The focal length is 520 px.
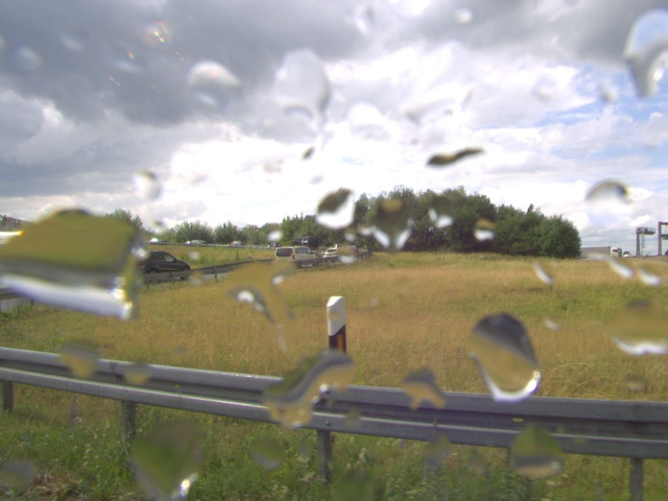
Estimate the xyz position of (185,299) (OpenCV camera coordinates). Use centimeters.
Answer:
(-579, 190, 2142)

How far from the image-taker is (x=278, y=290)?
26.3m

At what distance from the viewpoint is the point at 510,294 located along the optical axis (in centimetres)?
2522

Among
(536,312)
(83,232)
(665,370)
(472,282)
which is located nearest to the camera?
(665,370)

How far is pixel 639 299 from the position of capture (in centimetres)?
2209

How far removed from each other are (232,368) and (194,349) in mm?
1177

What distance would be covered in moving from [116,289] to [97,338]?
463 inches

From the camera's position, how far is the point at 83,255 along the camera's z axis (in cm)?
2572

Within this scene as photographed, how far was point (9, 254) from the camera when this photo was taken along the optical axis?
2372 cm

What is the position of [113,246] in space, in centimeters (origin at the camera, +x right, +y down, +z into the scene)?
(-1089, -14, 2762)

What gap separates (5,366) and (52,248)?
2055 cm

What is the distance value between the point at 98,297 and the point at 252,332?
815 cm

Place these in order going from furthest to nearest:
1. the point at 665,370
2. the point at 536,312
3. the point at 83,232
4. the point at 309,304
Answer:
1. the point at 83,232
2. the point at 309,304
3. the point at 536,312
4. the point at 665,370

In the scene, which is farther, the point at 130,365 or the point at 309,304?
the point at 309,304

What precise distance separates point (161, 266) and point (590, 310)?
2316cm

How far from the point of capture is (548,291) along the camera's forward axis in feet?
82.1

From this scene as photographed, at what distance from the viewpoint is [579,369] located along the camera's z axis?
8016 mm

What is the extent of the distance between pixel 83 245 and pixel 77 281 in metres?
5.14

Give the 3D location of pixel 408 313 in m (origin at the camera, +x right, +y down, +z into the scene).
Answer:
(3.04, 2.44, 20.52)

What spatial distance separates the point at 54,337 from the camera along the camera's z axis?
12.2 m

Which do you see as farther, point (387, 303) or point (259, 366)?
point (387, 303)

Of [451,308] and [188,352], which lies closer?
[188,352]

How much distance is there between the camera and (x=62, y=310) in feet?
54.6
